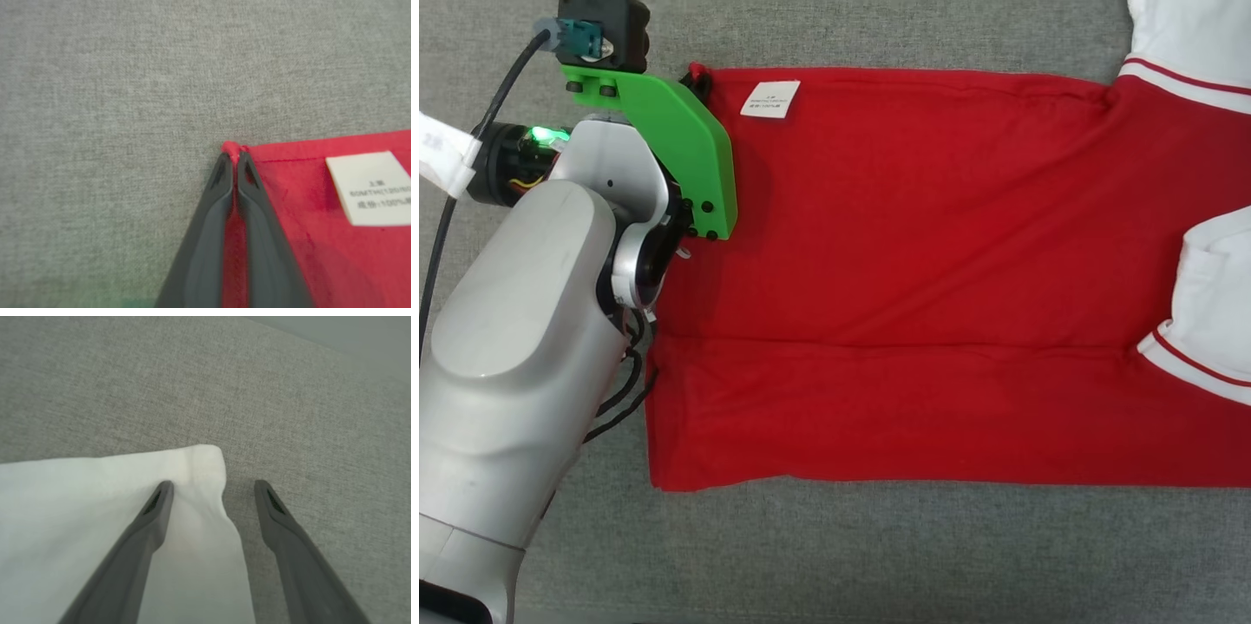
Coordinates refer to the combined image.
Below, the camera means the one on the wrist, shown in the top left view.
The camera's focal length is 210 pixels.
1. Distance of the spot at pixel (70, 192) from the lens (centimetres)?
around 8.5 centimetres
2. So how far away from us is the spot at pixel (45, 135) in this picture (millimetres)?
around 89 millimetres
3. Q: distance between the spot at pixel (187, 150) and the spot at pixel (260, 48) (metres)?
around 0.058 metres
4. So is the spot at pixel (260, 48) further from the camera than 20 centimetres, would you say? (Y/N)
N
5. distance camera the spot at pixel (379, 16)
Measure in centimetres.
around 9.7 centimetres
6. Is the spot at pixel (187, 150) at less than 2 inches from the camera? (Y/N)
N
